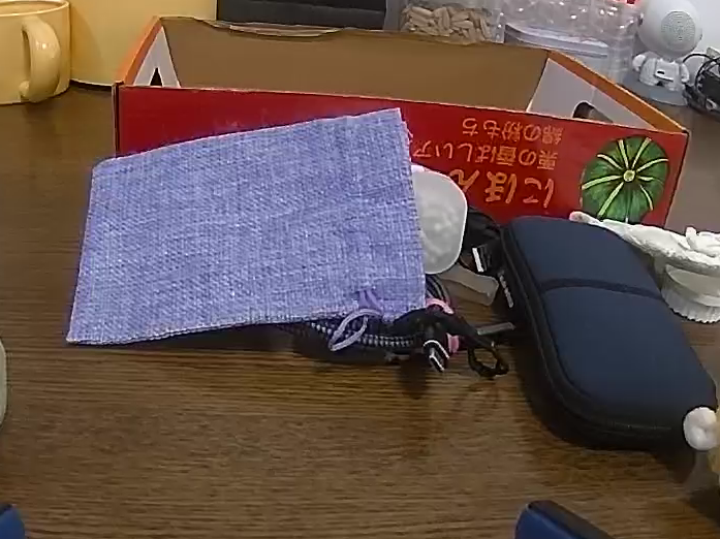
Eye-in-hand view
**Question:** Cutting the print down the middle and keeping only the right piece, would you still have most of the yellow mug at x=16, y=40?
**Answer:** No

**Question:** Which half, top or bottom, does the red cardboard box at x=543, y=138 occupy after the frame is given a three-quarter turn clockwise?
**Answer:** Top

**Question:** Relative to the purple woven drawstring pouch at x=296, y=222, does the yellow mug at x=16, y=40 belong to the background or the foreground of the shot?
**Answer:** The background

**Question:** After turning this image 90 degrees to the right, is the yellow mug at x=16, y=40 in the top or bottom half?
**Answer:** Top

**Question:** If the photo were read like a map with north at the top, which of the yellow mug at x=16, y=40 or the purple woven drawstring pouch at x=296, y=222 would be further south?
**Answer:** The purple woven drawstring pouch

